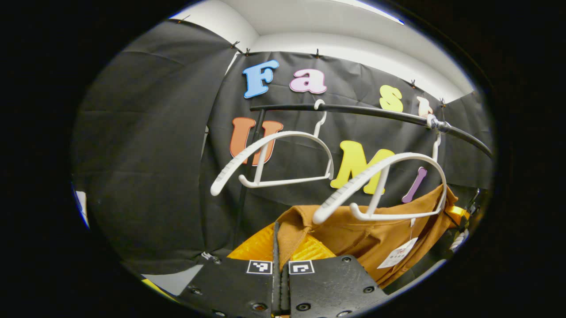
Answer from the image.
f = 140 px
Question: Compared with the surface at 216,221, is the surface at 189,89 closer to the camera?
Answer: Yep.

Question: How far does the surface at 235,196 lie from the point of view of this shot, in millimeters? Use a full sentence.
Answer: As far as I can tell, the surface at 235,196 is 839 millimeters from the camera.

Question: Give the range difference of the surface at 276,89 relative to the surface at 323,119. Answer in millimeters. Use a full sentence.
Answer: Relative to the surface at 323,119, the surface at 276,89 is further back by 448 millimeters.

Question: Measure the straight-line distance from the surface at 276,89 to the surface at 189,89. Answer in millimeters. Use a full sentence.
Answer: Taking depth into account, the surface at 276,89 and the surface at 189,89 are 497 millimeters apart.

Question: How far does the surface at 395,109 lie from the point of view of this shot, in millimeters? Use a full sentence.
Answer: In camera coordinates, the surface at 395,109 has a depth of 600 millimeters.

Question: Camera-to-surface at 290,166 range, in millimeters? Use a full sentence.
Answer: Along the camera's viewing axis, the surface at 290,166 is 718 millimeters out.

